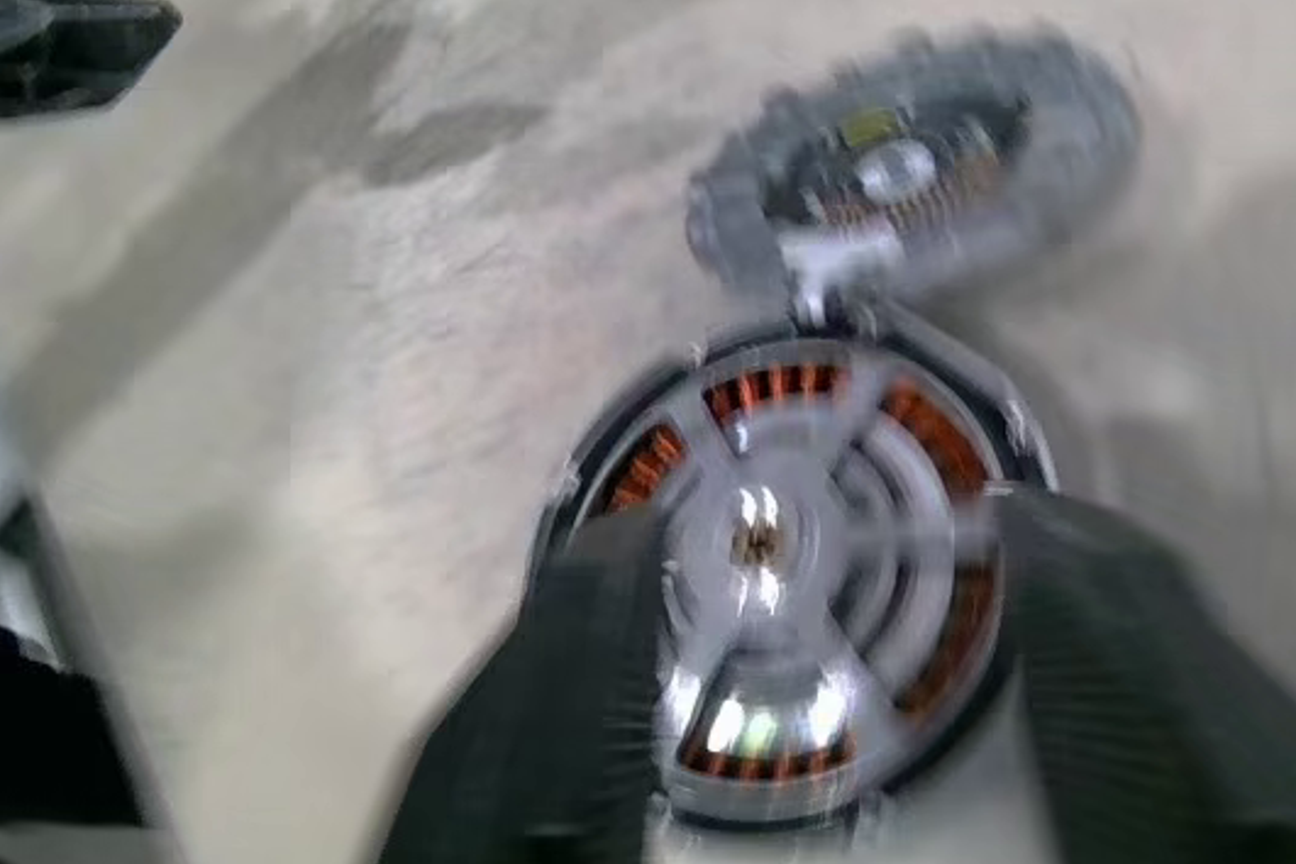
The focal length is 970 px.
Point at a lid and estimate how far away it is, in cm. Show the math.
Pixel: (945, 159)
Endpoints: (696, 251), (1122, 88)
Span in the image = √((1122 − 696)² + (251 − 88)²) = 456 px
Actual span ≈ 9.5 cm
Distance from the camera = focal length × actual span ÷ span in the image = 970 × 9.5 ÷ 456 = 20.2 cm
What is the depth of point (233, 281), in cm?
33.0
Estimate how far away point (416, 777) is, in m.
0.064
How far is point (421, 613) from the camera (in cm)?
23.1
